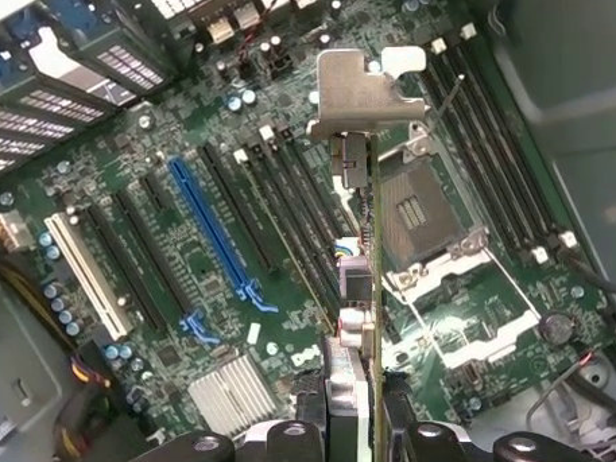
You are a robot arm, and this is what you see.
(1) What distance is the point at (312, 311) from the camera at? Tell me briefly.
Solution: That's 34.3cm.
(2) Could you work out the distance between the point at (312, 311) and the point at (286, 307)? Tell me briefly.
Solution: roughly 1.7cm
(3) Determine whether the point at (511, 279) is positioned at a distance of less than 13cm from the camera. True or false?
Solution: False
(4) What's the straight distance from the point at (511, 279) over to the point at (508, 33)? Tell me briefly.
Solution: My estimate is 14.5cm.
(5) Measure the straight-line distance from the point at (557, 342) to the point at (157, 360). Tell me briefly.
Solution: Close to 26.2cm.
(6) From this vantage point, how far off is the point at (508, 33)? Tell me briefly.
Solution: 30.7cm from the camera.
